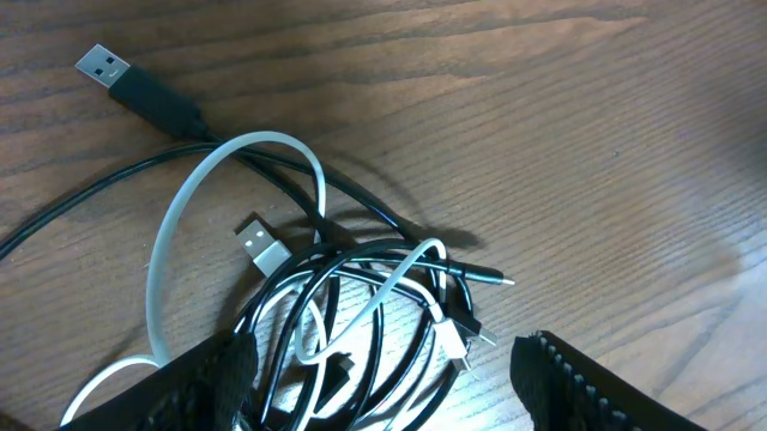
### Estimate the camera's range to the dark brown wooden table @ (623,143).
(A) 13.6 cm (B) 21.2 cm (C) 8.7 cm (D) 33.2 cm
(B) 21.2 cm

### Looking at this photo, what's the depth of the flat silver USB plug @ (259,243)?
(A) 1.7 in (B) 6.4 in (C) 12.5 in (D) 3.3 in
(B) 6.4 in

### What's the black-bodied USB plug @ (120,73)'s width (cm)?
1.4 cm

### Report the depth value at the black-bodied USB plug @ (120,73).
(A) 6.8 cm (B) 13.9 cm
(B) 13.9 cm

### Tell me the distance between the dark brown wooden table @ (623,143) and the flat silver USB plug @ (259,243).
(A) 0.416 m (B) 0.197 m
(B) 0.197 m

